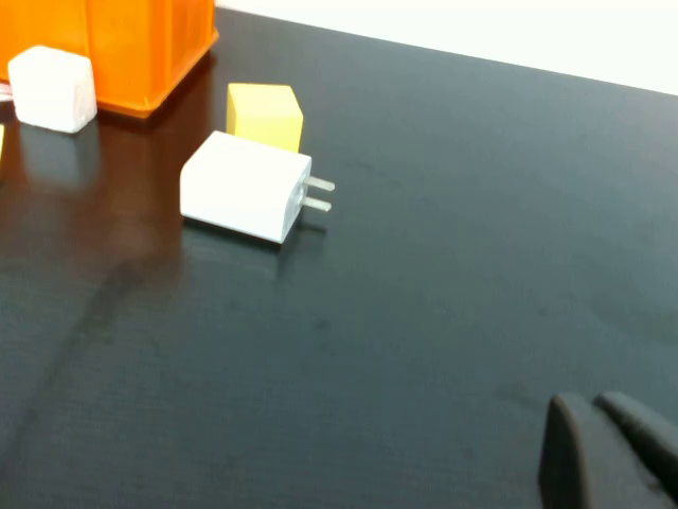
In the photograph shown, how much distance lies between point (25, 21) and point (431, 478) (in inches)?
12.71

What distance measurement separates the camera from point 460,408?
26.6 centimetres

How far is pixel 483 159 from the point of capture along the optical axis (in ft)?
1.42

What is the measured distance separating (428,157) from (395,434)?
223 millimetres

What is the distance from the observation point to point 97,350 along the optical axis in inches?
10.03

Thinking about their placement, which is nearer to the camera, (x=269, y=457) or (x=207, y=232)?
(x=269, y=457)

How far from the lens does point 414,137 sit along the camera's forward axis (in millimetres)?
440

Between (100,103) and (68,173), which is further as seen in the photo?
(100,103)

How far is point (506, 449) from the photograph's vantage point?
0.26 meters

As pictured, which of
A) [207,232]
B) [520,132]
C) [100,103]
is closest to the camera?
[207,232]

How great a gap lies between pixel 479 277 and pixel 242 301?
12.6 cm

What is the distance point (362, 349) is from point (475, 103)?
0.952ft

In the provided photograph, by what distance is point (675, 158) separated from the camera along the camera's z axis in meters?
0.49

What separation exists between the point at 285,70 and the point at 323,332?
26.6 centimetres

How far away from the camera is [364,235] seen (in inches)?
13.51

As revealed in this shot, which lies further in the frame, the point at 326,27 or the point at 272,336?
the point at 326,27

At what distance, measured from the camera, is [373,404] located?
10.21 inches

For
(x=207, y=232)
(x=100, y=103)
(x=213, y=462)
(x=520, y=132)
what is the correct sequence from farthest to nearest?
1. (x=520, y=132)
2. (x=100, y=103)
3. (x=207, y=232)
4. (x=213, y=462)

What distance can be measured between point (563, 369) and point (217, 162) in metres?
0.19

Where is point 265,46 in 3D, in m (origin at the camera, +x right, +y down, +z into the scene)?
(-0.056, -0.175, 0.506)

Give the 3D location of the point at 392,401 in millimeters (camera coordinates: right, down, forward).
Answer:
(23, 54, 263)

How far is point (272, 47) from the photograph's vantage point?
1.664 feet

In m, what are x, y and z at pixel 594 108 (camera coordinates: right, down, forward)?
(0.214, -0.133, 0.535)
